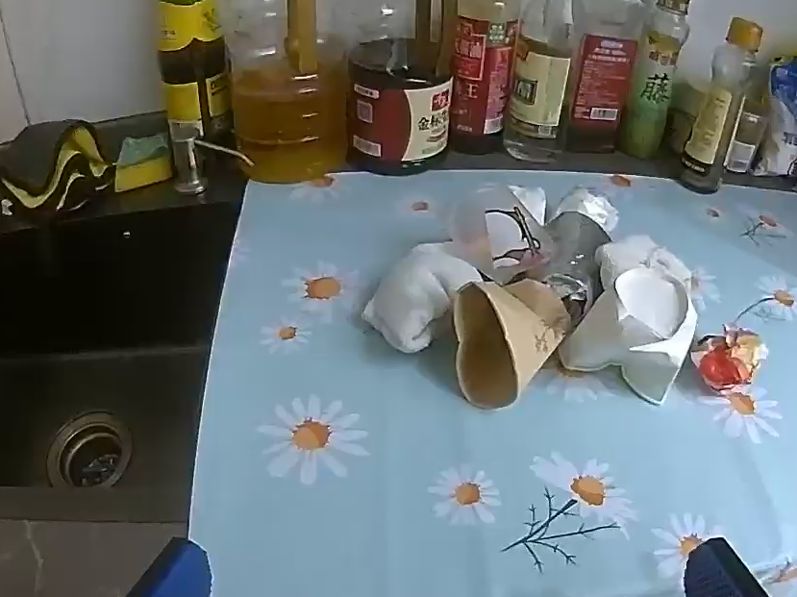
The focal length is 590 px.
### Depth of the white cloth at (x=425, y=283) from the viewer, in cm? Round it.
Close to 40 cm.

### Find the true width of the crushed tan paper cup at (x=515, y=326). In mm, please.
About 65 mm across.

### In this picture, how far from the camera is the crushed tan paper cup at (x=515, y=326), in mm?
Roughly 351 mm.

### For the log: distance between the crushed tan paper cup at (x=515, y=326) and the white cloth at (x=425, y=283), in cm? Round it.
Around 8 cm, point to point.

